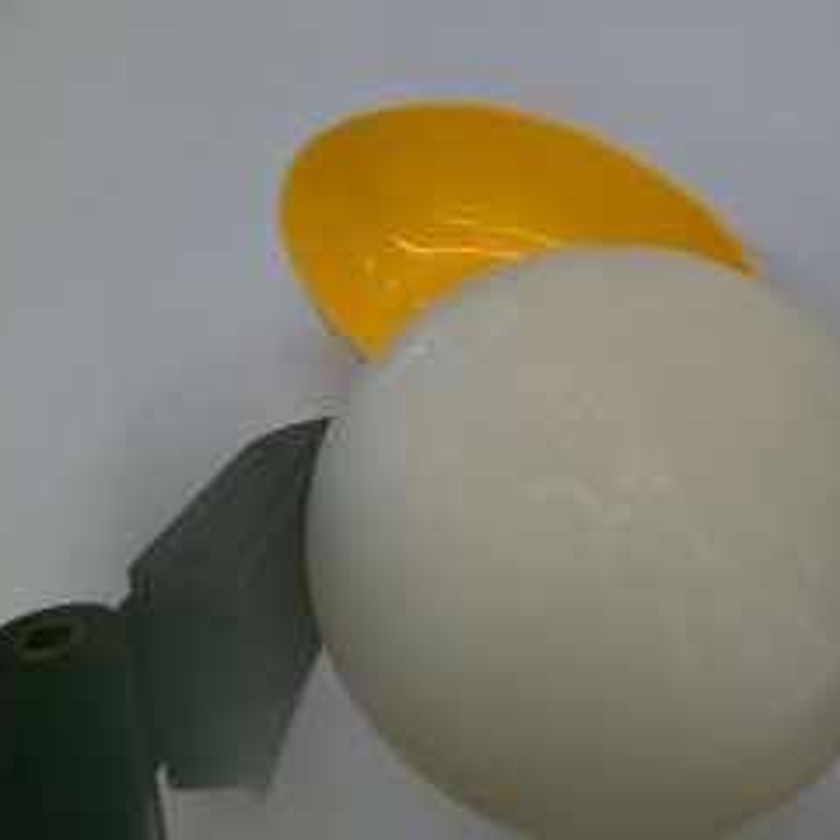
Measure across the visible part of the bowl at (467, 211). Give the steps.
Actual size ≈ 8.7 cm
Edge pixels: (288, 250), (654, 170)
Size in pixels = √((654 − 288)² + (250 − 170)²) = 375 px
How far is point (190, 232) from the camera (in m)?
0.259
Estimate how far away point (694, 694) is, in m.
0.066
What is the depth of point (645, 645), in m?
0.067
